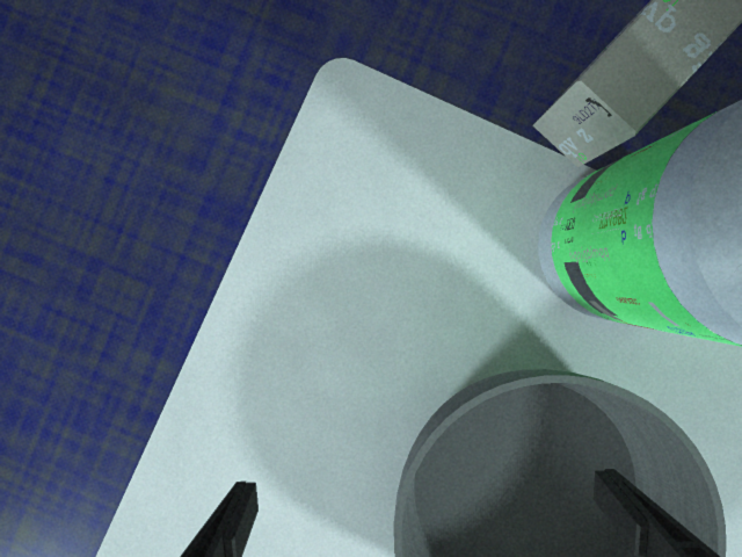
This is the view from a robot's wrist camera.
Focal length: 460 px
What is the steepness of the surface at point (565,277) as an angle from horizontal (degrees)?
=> 90
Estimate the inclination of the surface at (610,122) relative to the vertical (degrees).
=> 1
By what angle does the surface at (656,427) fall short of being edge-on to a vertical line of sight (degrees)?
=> 6
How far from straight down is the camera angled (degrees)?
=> 1
